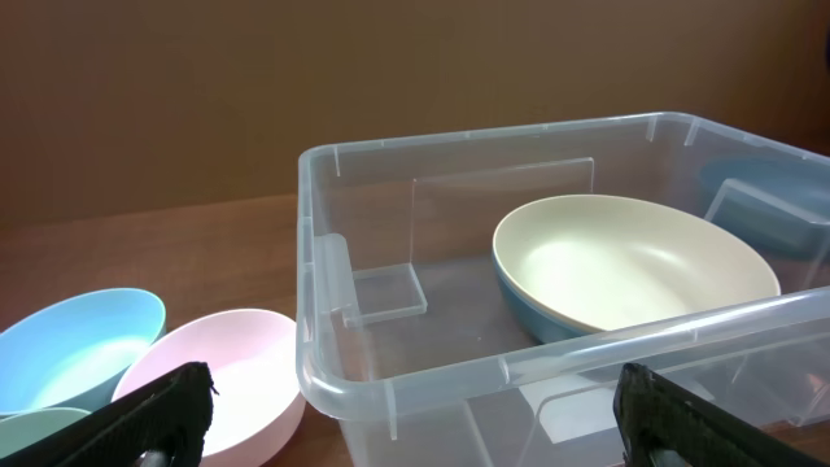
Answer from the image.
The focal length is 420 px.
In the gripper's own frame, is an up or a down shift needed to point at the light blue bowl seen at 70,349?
To aim directly at the light blue bowl seen at 70,349, the end effector must shift, in its own frame, down.
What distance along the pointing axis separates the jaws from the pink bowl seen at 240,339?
Along the gripper's pointing direction, the pink bowl seen at 240,339 lies ahead of the fingertips by 174 mm.
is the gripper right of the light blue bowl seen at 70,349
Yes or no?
yes
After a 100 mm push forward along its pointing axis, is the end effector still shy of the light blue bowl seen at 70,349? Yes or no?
yes
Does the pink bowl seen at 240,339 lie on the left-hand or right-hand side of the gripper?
Measured against the claw, the pink bowl seen at 240,339 lies left.
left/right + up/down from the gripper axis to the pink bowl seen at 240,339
The in-plane displacement from the gripper axis to the pink bowl seen at 240,339 amounts to 131 mm left and 135 mm down.
